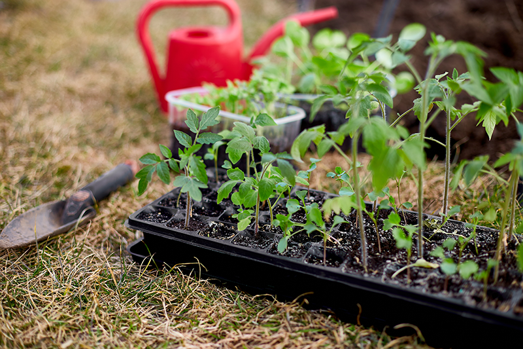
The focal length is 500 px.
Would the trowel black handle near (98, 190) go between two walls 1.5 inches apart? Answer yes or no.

Yes.

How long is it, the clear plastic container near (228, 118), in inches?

It measures roughly 7.1 inches.

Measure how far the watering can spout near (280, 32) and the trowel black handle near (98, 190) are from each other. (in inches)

My estimate is 15.9 inches.

